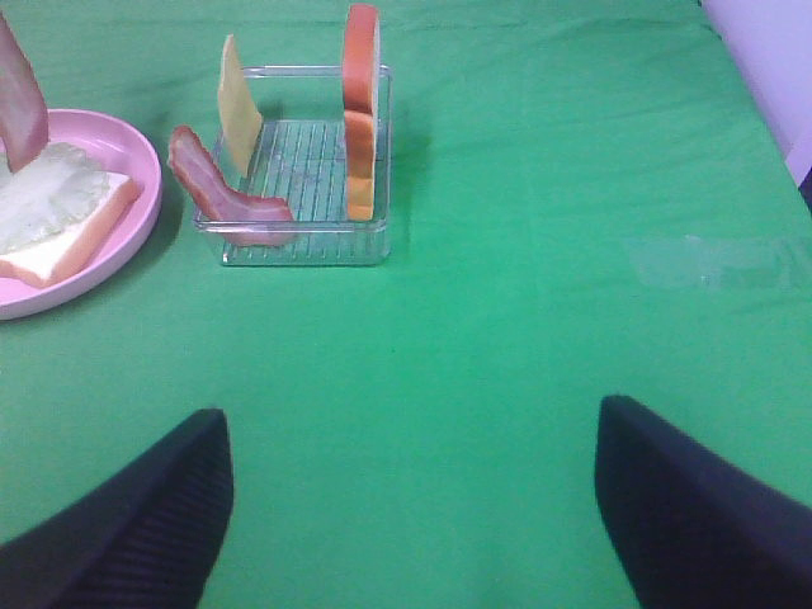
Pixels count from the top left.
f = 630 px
Check whether the bread slice at pixel column 46, row 263 lies right of the TCP. no
How far should I advance the hand so its fingertips are level with the bread slice at pixel column 46, row 263? [millimeters] Just the number. 315
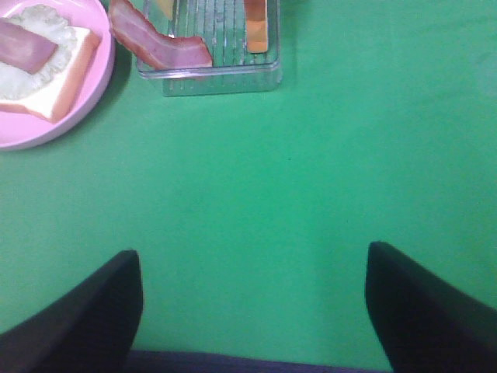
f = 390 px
Check whether the bread slice at pixel column 50, row 102 lies right of the TCP. no
How far should I advance the hand so its fingertips are level with the bread slice at pixel column 50, row 102? [millimeters] Just the number. 289
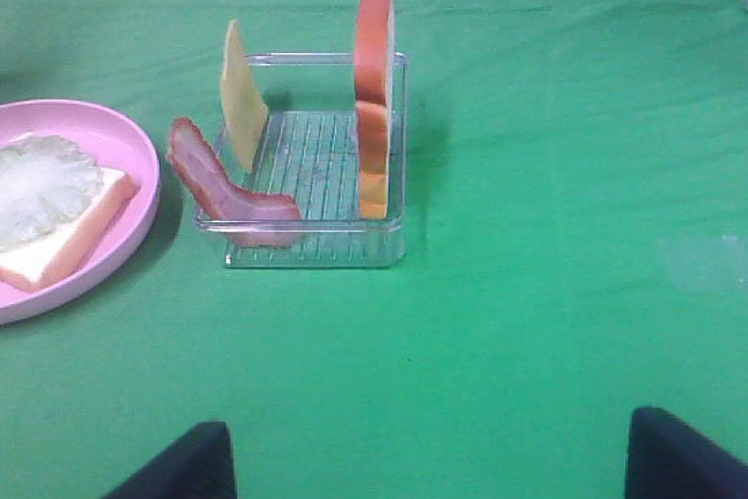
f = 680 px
Check whether the bread slice at pixel column 36, row 265 lies right of the TCP. no
How far should I advance the hand so its fingertips are level with the bread slice at pixel column 36, row 265? [millimeters] Just the number. 315
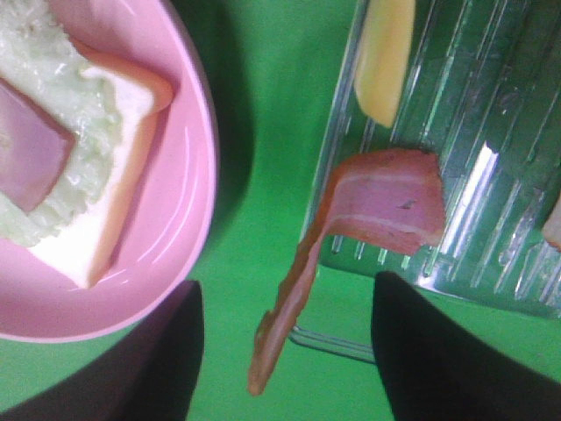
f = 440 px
Check whether the plate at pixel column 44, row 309 lies right of the TCP. no
How far should I advance the hand so its fingertips are level with the plate? [millimeters] Just the number. 92
